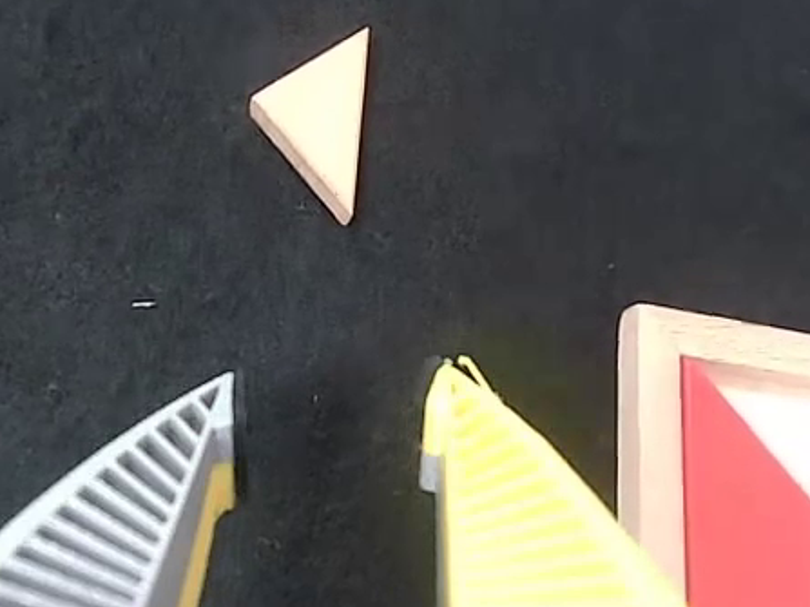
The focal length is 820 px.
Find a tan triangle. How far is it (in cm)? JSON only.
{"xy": [318, 120], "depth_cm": 18.5}
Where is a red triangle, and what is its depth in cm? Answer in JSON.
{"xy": [776, 501], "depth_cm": 16.8}
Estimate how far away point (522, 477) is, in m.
0.111
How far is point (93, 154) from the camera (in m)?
0.181
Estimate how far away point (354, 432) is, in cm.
16.9
